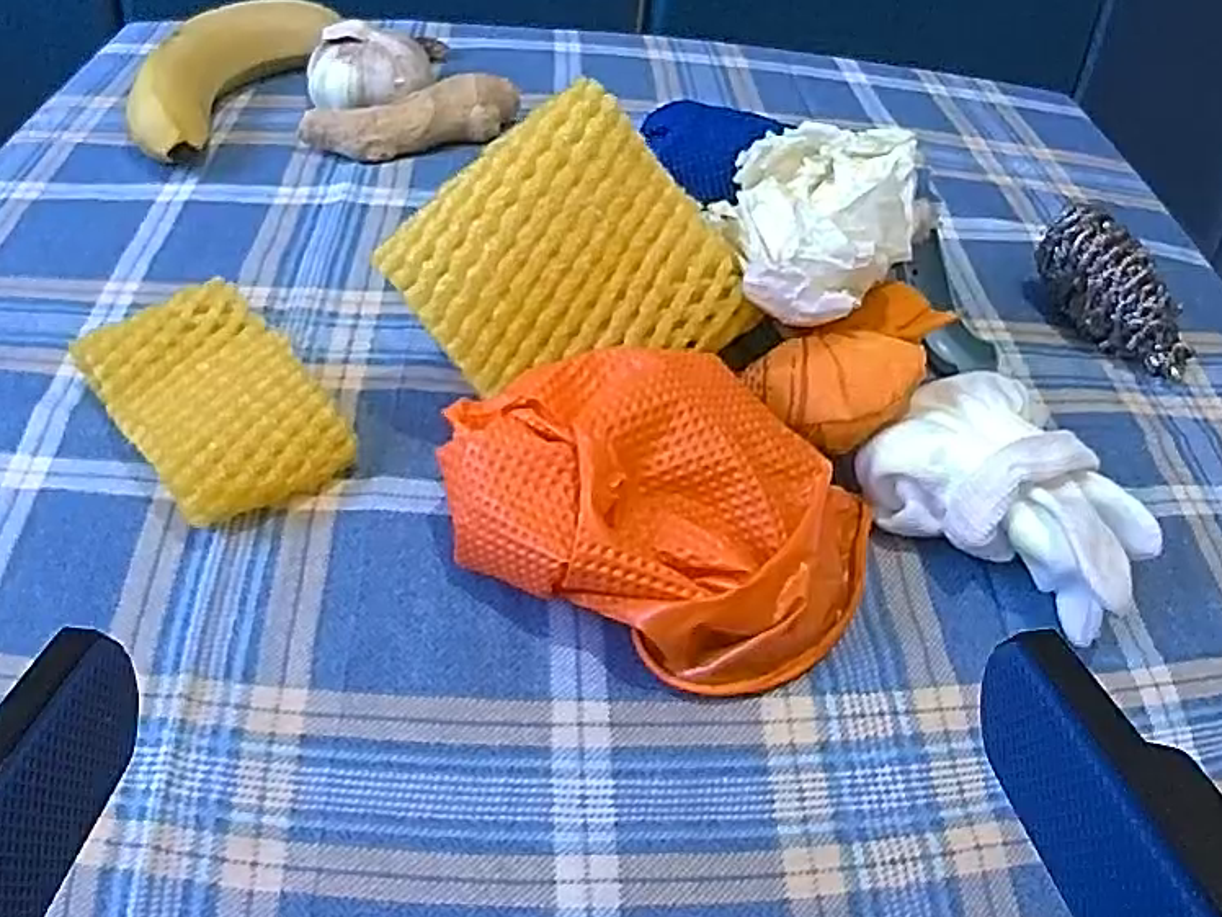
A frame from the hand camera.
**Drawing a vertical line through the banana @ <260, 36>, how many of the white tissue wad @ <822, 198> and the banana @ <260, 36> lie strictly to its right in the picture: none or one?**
one

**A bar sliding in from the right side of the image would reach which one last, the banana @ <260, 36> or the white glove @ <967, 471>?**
the banana

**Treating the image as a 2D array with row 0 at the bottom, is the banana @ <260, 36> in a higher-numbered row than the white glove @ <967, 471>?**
yes

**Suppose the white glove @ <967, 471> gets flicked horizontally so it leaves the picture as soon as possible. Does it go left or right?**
right

